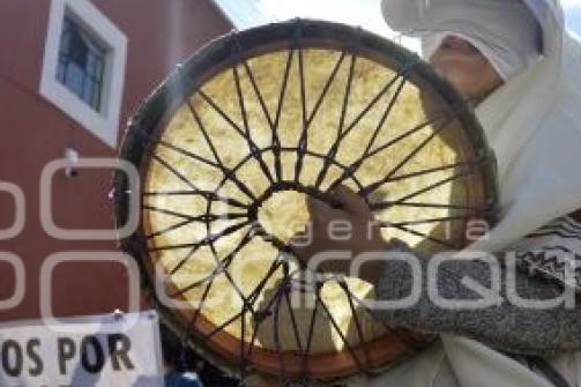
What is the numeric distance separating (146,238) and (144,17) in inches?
337

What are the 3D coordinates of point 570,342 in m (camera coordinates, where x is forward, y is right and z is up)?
(1.61, 0.46, -0.25)

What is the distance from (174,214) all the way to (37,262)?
6.32 metres

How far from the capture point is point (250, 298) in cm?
187

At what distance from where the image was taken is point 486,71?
1.85m

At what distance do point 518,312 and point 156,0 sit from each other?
9.30m

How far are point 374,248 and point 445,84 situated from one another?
0.32 metres

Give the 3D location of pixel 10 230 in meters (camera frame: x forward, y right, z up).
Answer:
(7.80, -2.25, -0.30)

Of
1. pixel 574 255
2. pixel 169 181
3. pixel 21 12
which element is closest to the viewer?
pixel 574 255

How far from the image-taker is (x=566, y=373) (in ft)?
5.41

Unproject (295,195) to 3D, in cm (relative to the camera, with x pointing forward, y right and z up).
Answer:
(184, 1, 0)

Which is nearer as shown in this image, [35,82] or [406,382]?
[406,382]

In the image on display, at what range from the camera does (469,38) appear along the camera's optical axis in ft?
6.09

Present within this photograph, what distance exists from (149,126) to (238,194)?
0.22 m

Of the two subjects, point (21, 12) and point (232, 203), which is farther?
point (21, 12)

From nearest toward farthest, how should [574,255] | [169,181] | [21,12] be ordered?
[574,255] < [169,181] < [21,12]

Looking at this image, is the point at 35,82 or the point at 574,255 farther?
the point at 35,82

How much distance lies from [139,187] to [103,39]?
7.69 metres

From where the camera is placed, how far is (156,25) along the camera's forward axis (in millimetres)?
10393

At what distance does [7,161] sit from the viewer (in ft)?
25.2

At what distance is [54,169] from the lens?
26.9ft

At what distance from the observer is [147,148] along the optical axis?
188cm

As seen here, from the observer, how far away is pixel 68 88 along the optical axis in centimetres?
880
